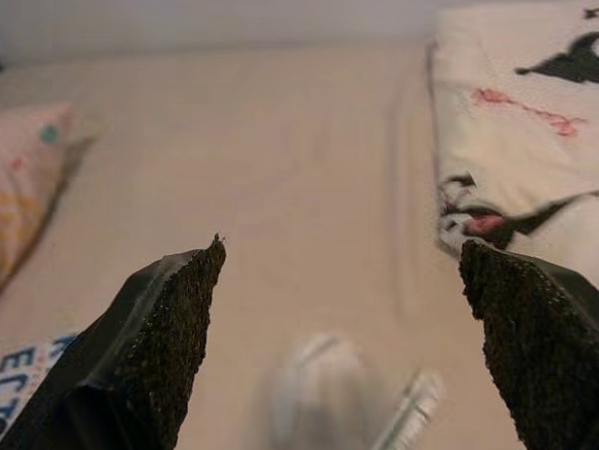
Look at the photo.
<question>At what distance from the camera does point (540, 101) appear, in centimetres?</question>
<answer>Around 54 centimetres.</answer>
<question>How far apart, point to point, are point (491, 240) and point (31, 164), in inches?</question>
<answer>That's roughly 25 inches.</answer>
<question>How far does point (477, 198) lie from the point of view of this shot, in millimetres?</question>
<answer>452 millimetres, roughly.</answer>
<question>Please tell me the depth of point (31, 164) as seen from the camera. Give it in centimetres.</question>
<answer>It's about 58 centimetres away.</answer>
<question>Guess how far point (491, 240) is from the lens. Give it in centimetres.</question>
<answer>40 centimetres from the camera.</answer>
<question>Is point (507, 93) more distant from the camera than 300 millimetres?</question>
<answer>yes</answer>
